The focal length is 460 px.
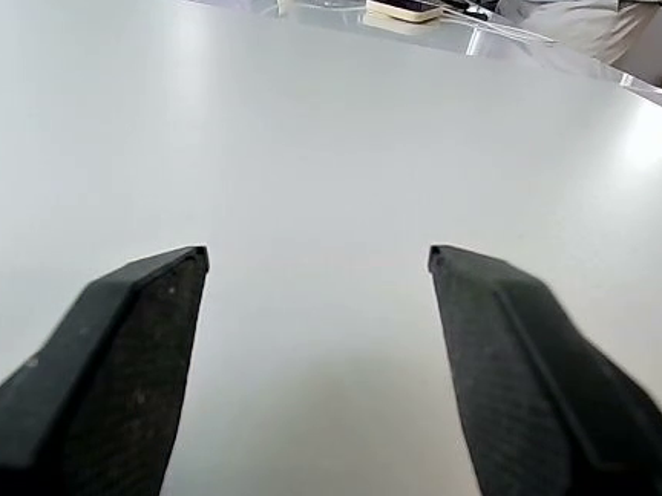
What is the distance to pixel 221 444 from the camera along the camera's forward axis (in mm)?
90

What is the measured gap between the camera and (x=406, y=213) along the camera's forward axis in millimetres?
191

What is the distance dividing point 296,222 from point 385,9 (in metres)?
0.542

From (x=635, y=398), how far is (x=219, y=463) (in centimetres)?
6.8

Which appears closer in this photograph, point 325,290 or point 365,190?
point 325,290

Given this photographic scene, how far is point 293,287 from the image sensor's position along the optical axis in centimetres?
13.8

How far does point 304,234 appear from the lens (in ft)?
0.537

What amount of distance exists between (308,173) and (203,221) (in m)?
0.060

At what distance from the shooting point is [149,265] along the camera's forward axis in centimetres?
8.8

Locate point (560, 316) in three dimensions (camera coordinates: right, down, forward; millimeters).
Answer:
(33, 10, 66)

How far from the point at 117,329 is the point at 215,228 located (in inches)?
3.65

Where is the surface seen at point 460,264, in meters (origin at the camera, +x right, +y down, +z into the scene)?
(0.026, 0.003, 0.092)

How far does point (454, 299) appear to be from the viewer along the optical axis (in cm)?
9.3

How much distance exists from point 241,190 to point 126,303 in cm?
11.6

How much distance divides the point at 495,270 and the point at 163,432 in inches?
2.48

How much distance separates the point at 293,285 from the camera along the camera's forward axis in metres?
0.139

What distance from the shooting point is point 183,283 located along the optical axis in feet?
0.298

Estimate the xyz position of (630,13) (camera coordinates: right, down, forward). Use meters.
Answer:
(0.584, -0.458, 0.885)

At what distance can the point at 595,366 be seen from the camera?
60 mm
